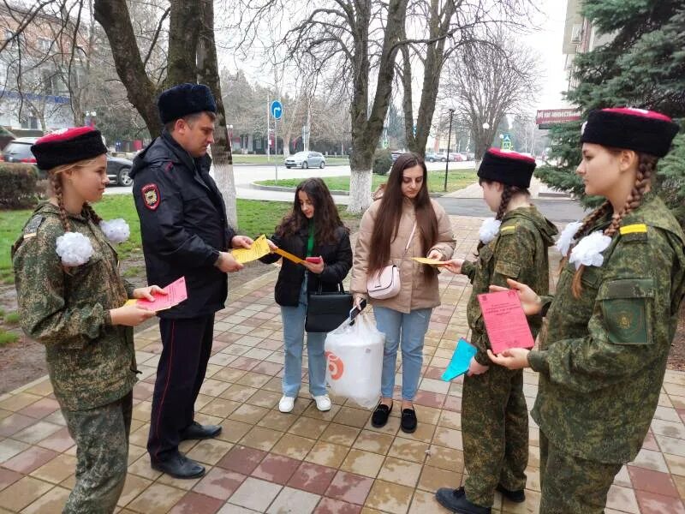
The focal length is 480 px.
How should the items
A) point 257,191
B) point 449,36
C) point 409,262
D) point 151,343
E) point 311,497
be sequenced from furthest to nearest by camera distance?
point 257,191 → point 449,36 → point 151,343 → point 409,262 → point 311,497

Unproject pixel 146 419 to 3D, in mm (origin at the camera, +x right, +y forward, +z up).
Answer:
(-1407, 3424, -1167)

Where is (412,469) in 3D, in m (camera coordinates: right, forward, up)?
(0.43, 2.94, -1.31)

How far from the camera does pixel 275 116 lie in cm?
1485

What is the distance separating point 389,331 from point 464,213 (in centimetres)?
1205

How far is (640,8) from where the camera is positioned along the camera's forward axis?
6.69 meters

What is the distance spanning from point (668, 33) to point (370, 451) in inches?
255

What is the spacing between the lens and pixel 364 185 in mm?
12742

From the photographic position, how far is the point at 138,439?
319 cm

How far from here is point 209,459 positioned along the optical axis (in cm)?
301

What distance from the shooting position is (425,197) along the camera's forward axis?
3270 millimetres

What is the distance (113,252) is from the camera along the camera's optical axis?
7.30 ft

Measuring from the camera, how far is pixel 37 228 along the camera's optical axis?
1.82m

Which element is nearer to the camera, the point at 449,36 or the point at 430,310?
the point at 430,310

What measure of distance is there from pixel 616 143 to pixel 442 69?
658 inches

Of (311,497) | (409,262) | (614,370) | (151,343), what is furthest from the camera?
(151,343)

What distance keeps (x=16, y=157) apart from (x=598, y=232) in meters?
18.3

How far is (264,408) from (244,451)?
535 millimetres

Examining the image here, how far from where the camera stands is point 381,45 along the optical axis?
13.2 m

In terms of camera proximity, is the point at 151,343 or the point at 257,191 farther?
the point at 257,191

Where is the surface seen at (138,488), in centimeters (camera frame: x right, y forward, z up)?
(-117, 273, -133)

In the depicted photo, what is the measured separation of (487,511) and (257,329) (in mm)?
3221

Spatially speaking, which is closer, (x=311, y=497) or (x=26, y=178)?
(x=311, y=497)
